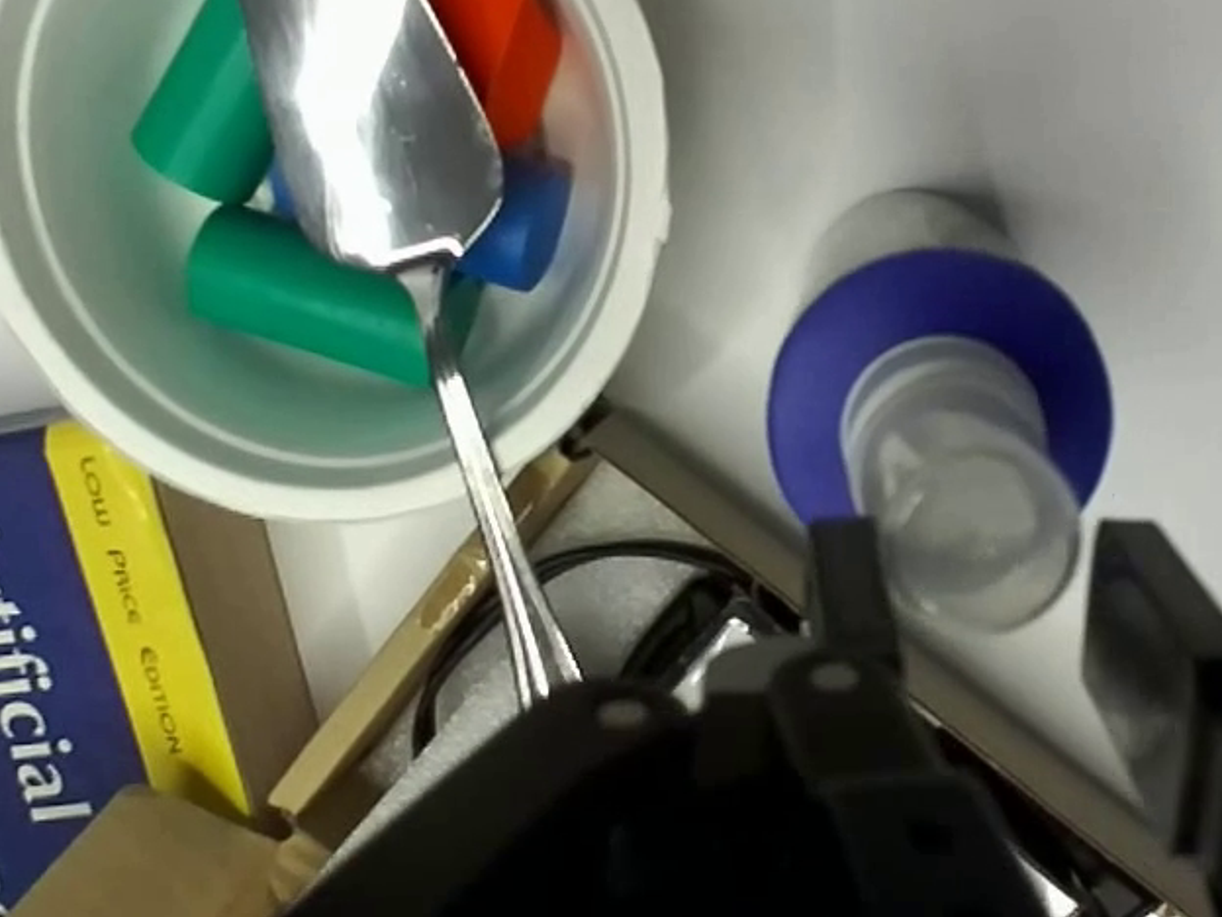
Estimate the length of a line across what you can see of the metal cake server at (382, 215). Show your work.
Physical size ≈ 4.3 cm
Endpoints: (316, 242), (499, 169)
Size in the image = sqrt((499 - 316)^2 + (242 - 169)^2) = 197 px
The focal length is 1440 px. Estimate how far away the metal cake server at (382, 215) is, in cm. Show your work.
Depth = focal length * physical size / size in the image = 1440 * 4.3 / 197 = 31.4 cm
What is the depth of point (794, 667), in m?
0.13
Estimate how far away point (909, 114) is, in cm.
33.5
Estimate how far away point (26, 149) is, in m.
0.31
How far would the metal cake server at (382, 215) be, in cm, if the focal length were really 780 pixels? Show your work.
Depth = focal length * physical size / size in the image = 780 * 4.3 / 197 = 17.0 cm
